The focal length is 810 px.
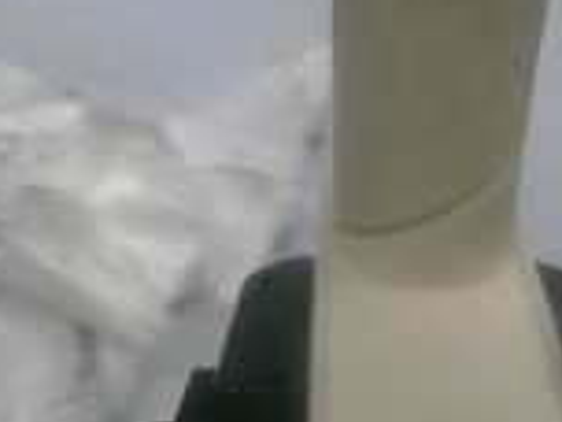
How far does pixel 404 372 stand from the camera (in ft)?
0.282

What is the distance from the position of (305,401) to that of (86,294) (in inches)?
5.89

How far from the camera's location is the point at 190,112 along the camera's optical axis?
0.966 ft

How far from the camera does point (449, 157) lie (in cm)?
9.6

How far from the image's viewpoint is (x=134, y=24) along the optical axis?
0.345 metres

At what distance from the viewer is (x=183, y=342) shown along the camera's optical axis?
0.210m

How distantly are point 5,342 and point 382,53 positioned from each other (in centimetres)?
15.2

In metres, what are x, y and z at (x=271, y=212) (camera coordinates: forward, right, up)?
(0.248, -0.002, -0.001)

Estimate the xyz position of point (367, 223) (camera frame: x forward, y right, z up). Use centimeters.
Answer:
(10.7, 1.2, -0.2)

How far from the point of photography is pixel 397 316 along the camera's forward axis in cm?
9.4

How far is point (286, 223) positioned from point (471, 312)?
0.507ft

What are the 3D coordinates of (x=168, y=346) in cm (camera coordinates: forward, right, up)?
(20.9, -2.9, -3.5)

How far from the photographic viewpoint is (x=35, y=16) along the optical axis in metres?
0.345

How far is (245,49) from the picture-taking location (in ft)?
1.094

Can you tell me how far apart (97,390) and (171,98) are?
0.135 metres

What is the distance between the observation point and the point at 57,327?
0.213 meters

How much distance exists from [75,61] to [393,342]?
0.256 metres
